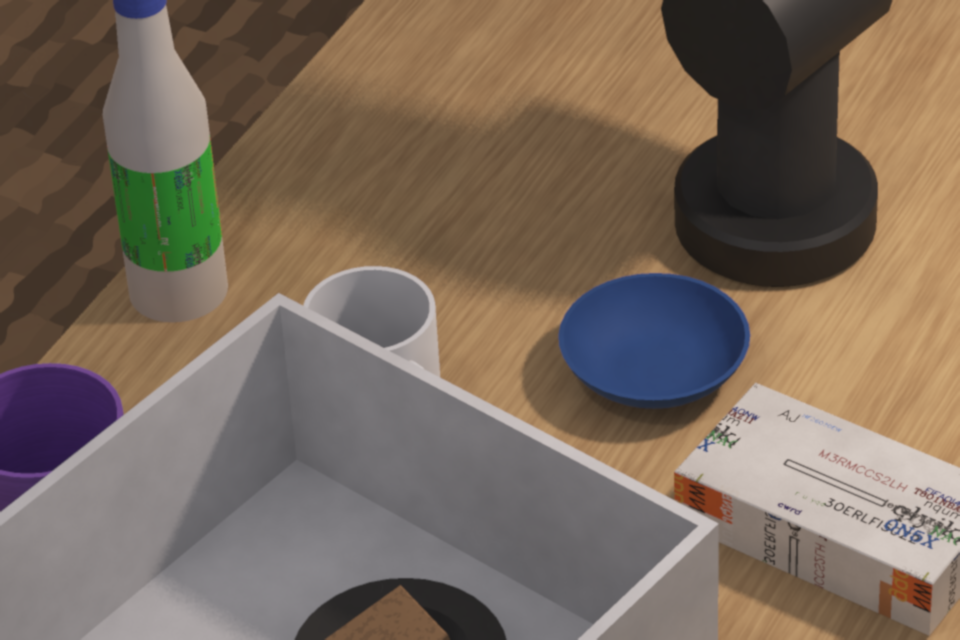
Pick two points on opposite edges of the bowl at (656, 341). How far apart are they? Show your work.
Actual size ≈ 11.0 cm
Edges: (559, 341), (749, 341)
Apparent size = 749 - 559 = 190 px
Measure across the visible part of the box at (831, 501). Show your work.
Actual size ≈ 9.4 cm
Edges: (798, 576), (864, 428)
Apparent size = √((864 - 798)² + (576 - 428)²) = 162 px
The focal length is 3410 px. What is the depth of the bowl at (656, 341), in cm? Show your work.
Distance = focal length × actual size / apparent size = 3410 × 11.0 / 190 = 197.4 cm
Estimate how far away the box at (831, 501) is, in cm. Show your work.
Distance = focal length × actual size / apparent size = 3410 × 9.4 / 162 = 197.9 cm
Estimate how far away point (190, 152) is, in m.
1.973
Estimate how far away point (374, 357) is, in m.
1.838
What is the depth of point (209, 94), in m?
3.359
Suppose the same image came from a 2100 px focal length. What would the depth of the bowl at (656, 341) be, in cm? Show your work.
Distance = focal length × actual size / apparent size = 2100 × 11.0 / 190 = 121.6 cm
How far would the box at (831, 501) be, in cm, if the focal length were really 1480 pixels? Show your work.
Distance = focal length × actual size / apparent size = 1480 × 9.4 / 162 = 85.9 cm
